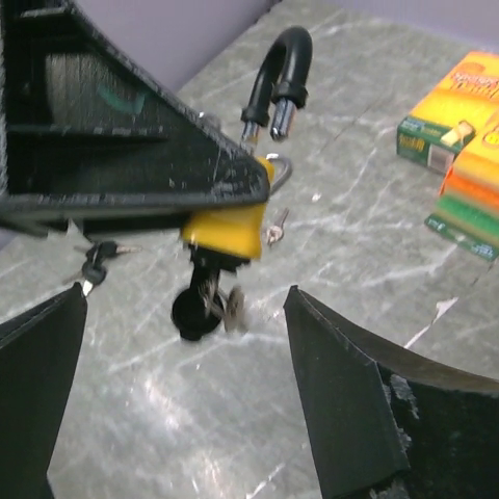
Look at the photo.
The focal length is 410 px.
the key at (276, 231) offset from the gripper tips along pointing direction:
24 centimeters
the key at (276, 231) offset left or right of the fingertips:
right 9 centimeters
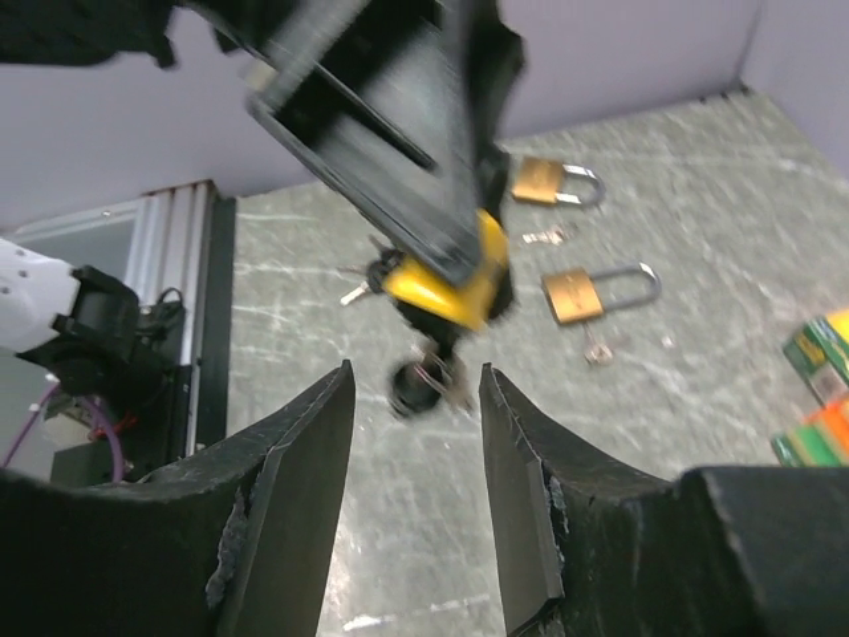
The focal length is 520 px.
the padlock at (573, 297) offset from the gripper tips along pointing direction:
27 centimeters
the padlock at (573, 297) offset left or right of the fingertips:
right 14 centimeters
